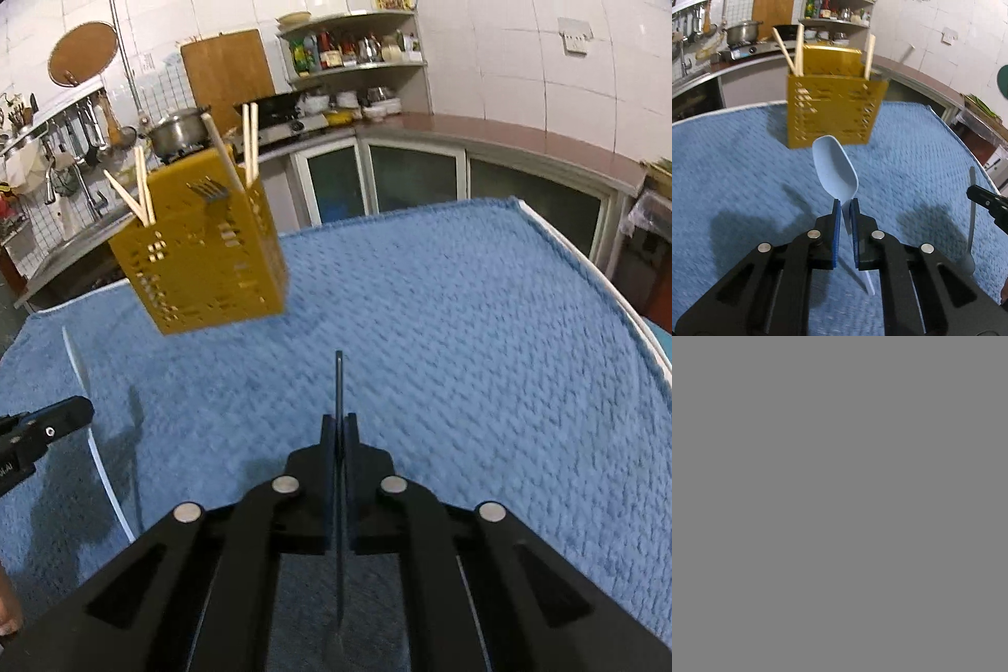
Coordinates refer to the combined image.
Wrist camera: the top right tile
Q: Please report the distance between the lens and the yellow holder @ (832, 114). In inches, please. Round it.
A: approximately 9 in
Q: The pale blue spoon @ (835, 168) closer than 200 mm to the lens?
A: yes
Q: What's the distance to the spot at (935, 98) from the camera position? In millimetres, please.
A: approximately 789 mm
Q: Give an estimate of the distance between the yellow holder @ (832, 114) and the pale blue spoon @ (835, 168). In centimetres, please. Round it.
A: approximately 13 cm
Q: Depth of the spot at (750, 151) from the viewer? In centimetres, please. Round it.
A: approximately 25 cm
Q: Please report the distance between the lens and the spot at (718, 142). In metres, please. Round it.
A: approximately 0.25 m
